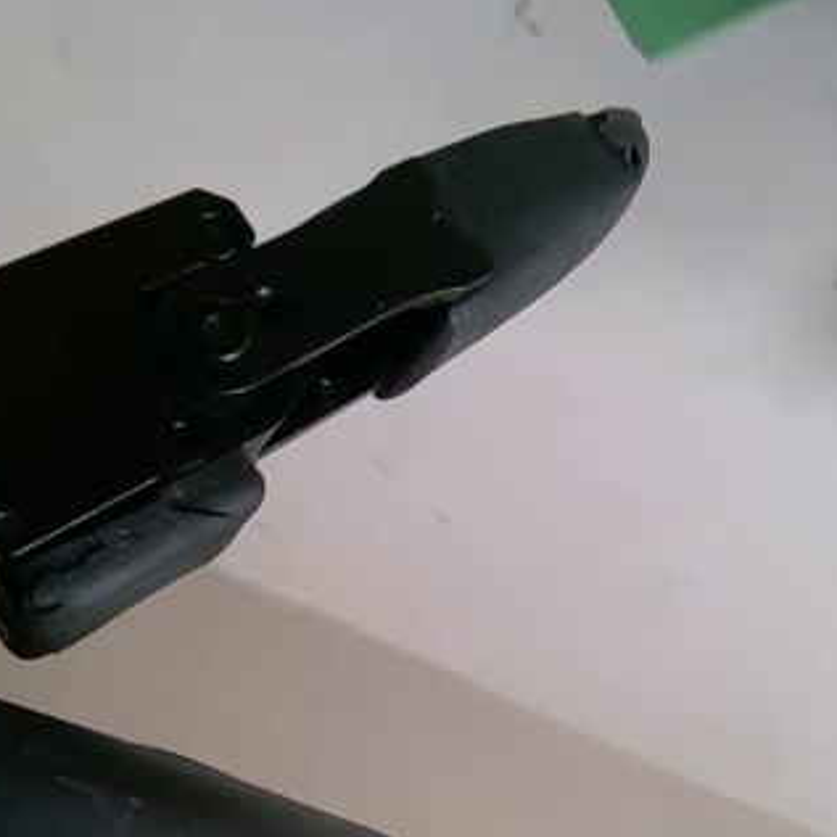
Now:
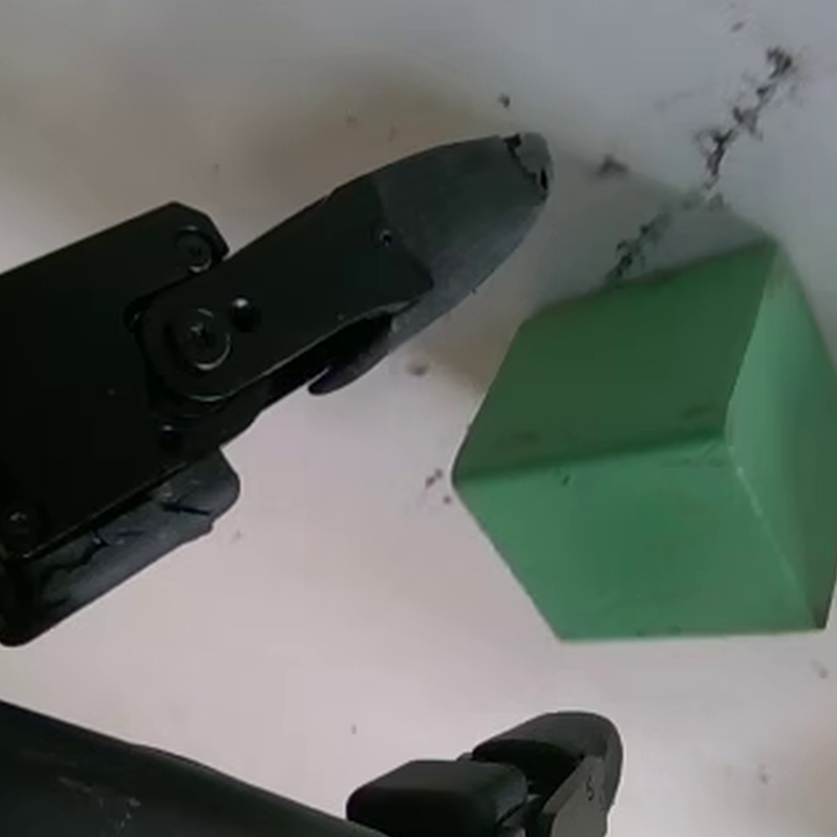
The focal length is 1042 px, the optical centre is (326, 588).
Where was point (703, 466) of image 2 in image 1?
out of view
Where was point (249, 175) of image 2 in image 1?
out of view
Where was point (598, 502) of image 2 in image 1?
out of view
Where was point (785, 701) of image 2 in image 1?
out of view
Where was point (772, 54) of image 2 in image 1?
out of view
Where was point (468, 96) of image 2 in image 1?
out of view
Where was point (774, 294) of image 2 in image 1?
out of view
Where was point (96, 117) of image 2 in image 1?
out of view
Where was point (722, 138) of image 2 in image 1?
out of view
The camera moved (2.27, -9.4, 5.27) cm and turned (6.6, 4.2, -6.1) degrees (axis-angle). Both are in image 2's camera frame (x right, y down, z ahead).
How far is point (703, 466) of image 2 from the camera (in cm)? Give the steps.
Match in image 1: out of view, so can't triangulate
Depth by eye ≈ 14.7 cm
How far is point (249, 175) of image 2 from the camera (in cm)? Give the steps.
Match in image 1: out of view, so can't triangulate
Depth by eye ≈ 20.5 cm
